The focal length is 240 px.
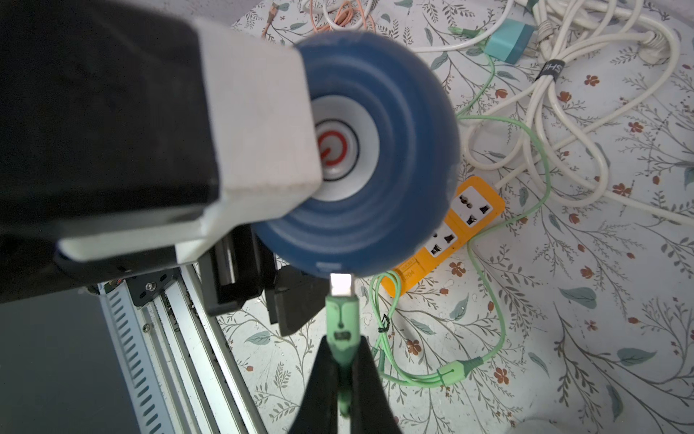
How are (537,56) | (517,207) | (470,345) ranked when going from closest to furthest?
(470,345), (517,207), (537,56)

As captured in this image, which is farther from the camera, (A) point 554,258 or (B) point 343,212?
(A) point 554,258

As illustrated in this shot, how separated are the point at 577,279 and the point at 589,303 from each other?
0.077ft

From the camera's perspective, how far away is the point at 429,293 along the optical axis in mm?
283

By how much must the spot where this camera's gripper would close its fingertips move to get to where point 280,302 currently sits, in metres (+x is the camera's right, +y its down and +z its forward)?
(-0.029, -0.013, 0.014)

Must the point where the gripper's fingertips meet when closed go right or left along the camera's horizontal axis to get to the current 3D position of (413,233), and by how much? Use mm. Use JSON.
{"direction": "right", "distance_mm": 20}

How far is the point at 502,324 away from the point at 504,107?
0.258m

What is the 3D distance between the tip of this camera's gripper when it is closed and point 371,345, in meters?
0.207

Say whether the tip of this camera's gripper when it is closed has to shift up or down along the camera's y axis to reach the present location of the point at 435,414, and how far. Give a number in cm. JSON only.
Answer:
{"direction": "down", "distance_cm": 14.4}

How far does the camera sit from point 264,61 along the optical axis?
0.048 metres

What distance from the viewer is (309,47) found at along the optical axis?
0.072 m

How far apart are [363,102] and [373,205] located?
0.028 m

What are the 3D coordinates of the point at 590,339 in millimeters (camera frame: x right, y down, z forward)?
(248, 119, 244)

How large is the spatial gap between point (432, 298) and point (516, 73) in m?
0.312

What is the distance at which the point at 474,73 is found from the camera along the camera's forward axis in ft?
1.148

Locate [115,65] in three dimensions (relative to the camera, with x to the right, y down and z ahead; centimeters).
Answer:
(-3.2, -1.9, 3.4)

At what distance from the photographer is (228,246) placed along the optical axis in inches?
4.47

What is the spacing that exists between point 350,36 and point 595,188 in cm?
35.3

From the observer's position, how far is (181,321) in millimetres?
326

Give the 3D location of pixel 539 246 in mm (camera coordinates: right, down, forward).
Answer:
(222, 36, 276)

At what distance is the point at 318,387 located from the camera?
6.8cm

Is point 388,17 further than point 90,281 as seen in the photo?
Yes

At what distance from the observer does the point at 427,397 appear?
10.07 inches

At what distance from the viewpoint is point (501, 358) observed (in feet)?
0.831

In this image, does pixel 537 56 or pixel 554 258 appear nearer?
pixel 554 258

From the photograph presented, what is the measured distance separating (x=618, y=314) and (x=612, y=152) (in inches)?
6.85

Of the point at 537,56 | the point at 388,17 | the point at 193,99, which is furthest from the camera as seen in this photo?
the point at 388,17
